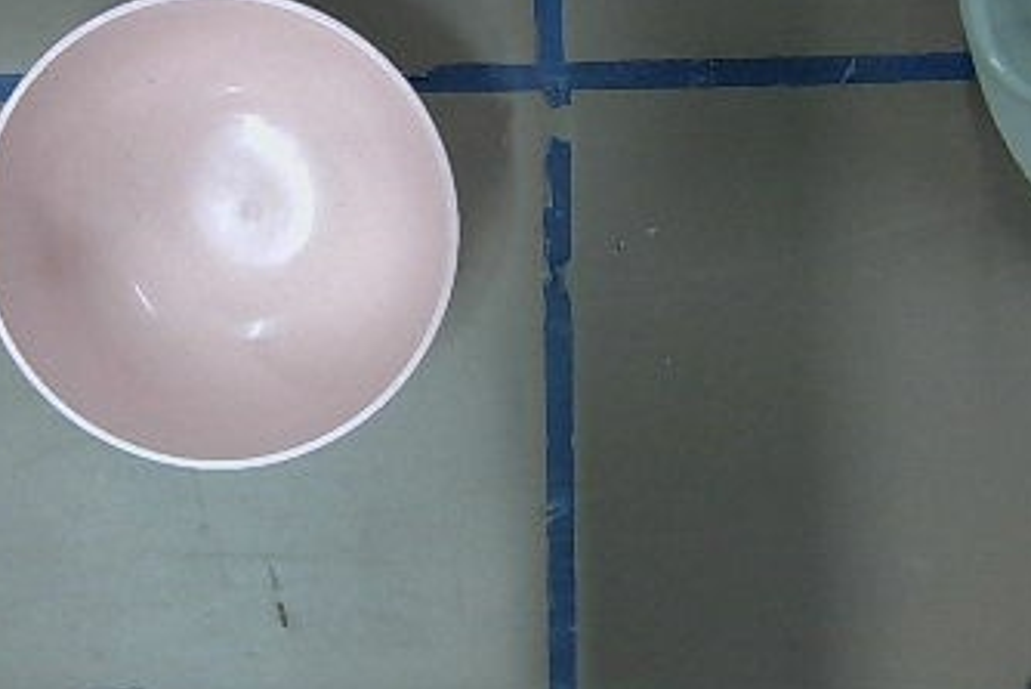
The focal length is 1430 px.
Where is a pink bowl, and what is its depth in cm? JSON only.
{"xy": [220, 199], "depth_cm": 50.0}
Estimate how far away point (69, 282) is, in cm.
46.8
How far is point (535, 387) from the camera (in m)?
0.516
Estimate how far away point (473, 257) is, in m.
0.511
